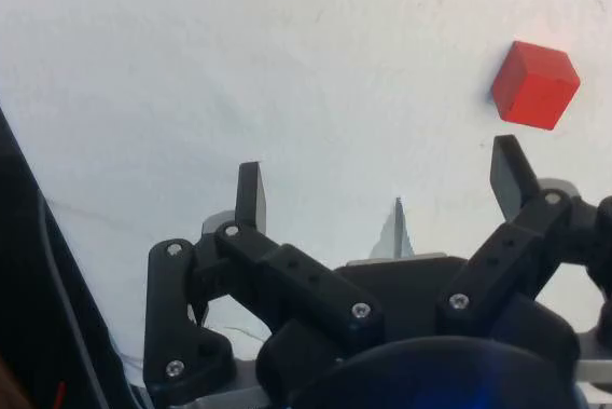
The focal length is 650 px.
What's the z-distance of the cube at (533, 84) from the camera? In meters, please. 0.539m
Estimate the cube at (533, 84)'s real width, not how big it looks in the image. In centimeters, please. 7.0cm
